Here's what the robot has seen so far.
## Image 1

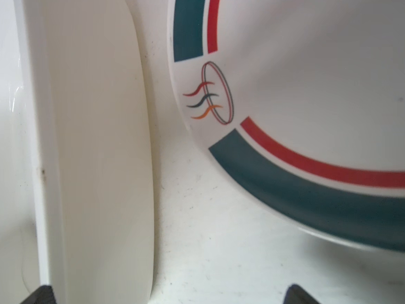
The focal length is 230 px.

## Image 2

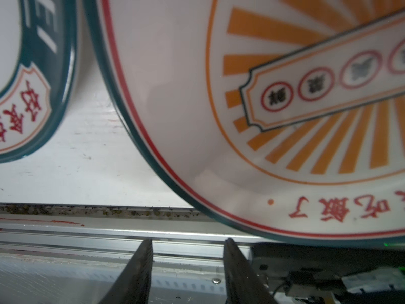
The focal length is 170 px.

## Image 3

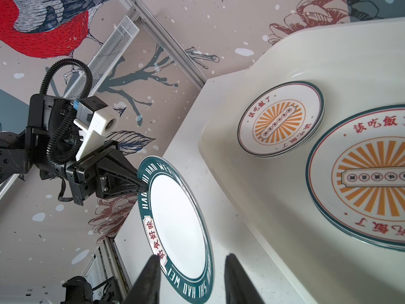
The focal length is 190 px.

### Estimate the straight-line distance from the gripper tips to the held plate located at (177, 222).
About 0.171 m.

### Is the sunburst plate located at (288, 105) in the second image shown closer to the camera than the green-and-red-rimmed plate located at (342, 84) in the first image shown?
Yes.

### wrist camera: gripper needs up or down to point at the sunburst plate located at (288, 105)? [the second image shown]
Up.

